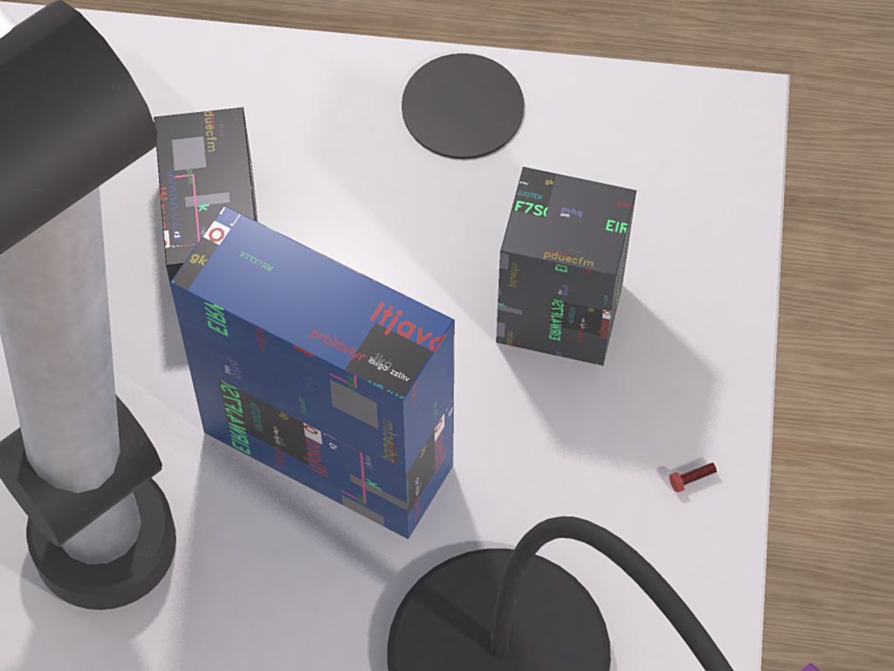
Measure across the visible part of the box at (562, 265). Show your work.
Physical size ~ 8.5 cm
Endpoints: (500, 252), (623, 278)
Size in pixels = sqrt((623 - 500)**2 + (278 - 252)**2) = 126 px
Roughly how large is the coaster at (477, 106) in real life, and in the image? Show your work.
Physical size ~ 9.0 cm
Endpoints: (402, 106), (523, 106)
Size in pixels = 523 - 402 = 121 px
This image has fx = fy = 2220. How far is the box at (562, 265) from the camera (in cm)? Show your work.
Depth = focal length * physical size / size in pixels = 2220 * 8.5 / 126 = 149.8 cm
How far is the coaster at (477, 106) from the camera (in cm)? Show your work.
Depth = focal length * physical size / size in pixels = 2220 * 9.0 / 121 = 165.1 cm
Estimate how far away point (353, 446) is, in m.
1.40
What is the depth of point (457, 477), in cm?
151.2
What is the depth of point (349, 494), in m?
1.48
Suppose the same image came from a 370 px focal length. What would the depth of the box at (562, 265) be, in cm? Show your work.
Depth = focal length * physical size / size in pixels = 370 * 8.5 / 126 = 25.0 cm
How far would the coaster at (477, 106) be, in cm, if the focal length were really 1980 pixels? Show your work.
Depth = focal length * physical size / size in pixels = 1980 * 9.0 / 121 = 147.3 cm
